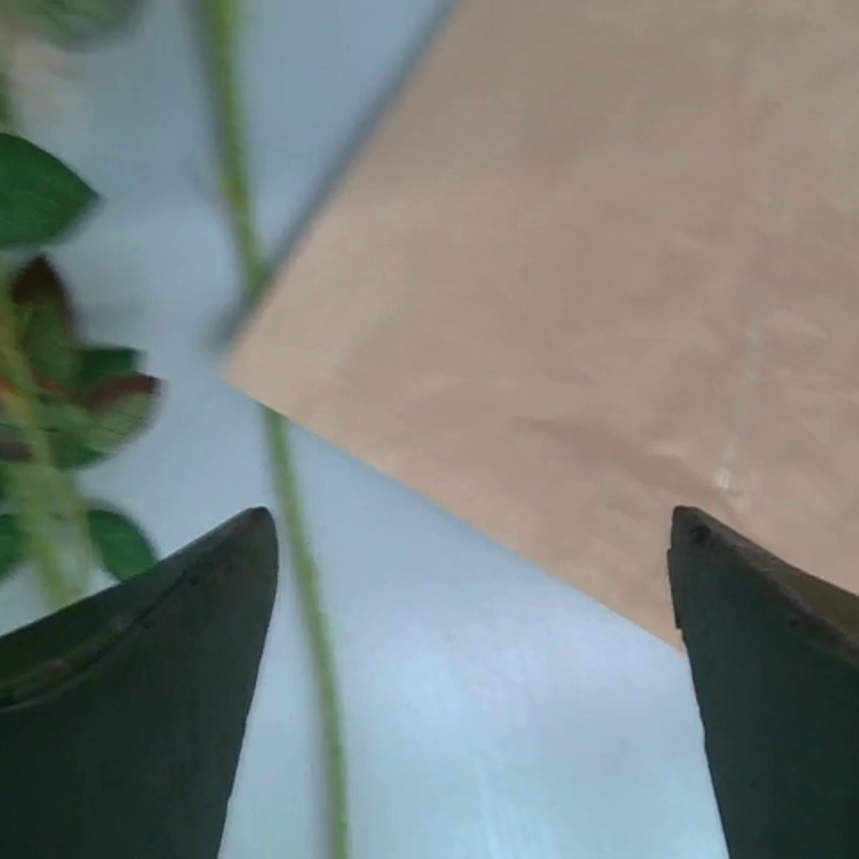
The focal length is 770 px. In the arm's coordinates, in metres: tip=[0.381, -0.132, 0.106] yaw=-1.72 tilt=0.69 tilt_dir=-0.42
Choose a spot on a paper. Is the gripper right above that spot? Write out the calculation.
Paper: at (768, 260)
Going straight down, the gripper lands at: (407, 422)
Offset right in the image ~ 0.118 m
Offset up in the image ~ 0.049 m
Image right, in the arm's axes = (cos(yaw), sin(yaw)) = (cos(-1.72), sin(-1.72)) = (-0.149, -0.989)
Image up, in the arm's axes = (-sin(yaw), cos(yaw)) = (0.989, -0.149)
Move = offset right * image right + offset up * image up = 0.118 * (-0.149, -0.989) + 0.049 * (0.989, -0.149) = (0.031, -0.124) m
Target = tip + move = (0.381, -0.132) + (0.031, -0.124) = (0.412, -0.256) m
Length of the move = sqrt(0.031**2 + (-0.124)**2) = 0.128 m
Lined up (within 0.02 m)? 0.128 >= 0.02, so no
